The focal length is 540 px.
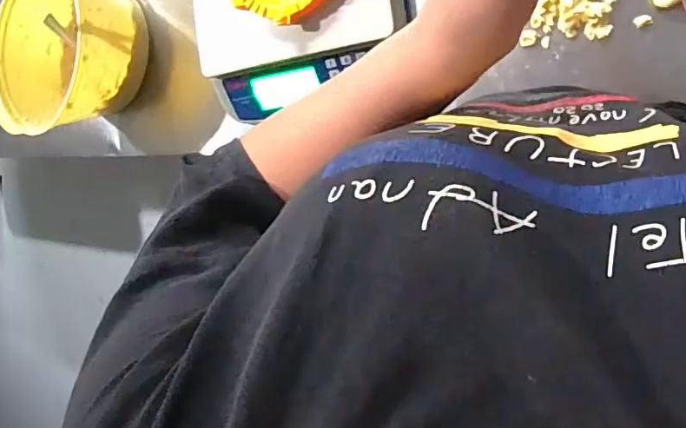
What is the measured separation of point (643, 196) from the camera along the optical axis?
18.7 centimetres

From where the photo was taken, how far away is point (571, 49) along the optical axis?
457 mm

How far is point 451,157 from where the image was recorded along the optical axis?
8.06 inches

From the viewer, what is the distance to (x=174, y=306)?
0.238 meters

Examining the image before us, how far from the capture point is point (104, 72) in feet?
1.816

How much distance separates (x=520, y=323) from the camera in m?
0.168

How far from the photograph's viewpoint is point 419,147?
212mm

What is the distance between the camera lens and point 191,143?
28.19 inches

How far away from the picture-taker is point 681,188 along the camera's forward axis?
0.583 ft
